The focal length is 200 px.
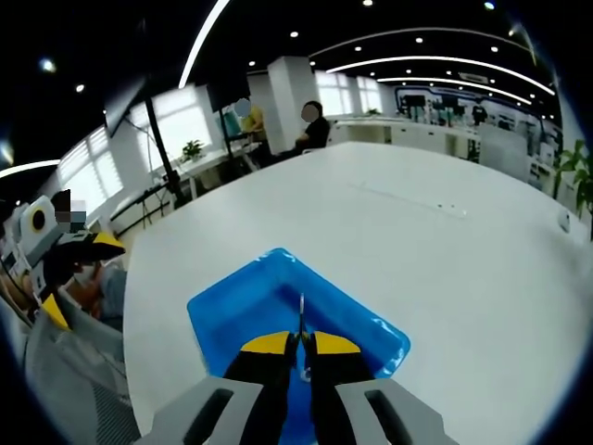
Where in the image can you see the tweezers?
(301, 318)

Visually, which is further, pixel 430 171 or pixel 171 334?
pixel 430 171

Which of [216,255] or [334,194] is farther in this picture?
[334,194]

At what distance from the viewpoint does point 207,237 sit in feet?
1.26

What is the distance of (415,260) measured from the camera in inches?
9.03

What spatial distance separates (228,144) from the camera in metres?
1.56

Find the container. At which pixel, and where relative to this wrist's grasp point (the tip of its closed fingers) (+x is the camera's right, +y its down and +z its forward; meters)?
[227, 311], offset (-0.084, 0.020, 0.071)

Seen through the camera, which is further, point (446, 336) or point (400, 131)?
point (400, 131)

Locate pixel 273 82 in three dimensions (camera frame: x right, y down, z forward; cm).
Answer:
(-53.0, -320.1, 311.5)

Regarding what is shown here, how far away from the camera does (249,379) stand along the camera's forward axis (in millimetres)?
56

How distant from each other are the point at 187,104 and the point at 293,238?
4279mm

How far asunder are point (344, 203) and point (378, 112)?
526.5 cm

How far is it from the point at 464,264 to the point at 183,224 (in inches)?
24.17

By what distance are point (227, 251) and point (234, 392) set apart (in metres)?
0.30

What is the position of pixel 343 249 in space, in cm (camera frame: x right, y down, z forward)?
(6.3, 1.8, 27.8)

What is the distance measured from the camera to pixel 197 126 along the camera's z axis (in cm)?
312.3

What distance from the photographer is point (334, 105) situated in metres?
4.26

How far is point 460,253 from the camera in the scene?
215 millimetres

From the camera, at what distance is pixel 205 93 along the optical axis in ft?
9.48
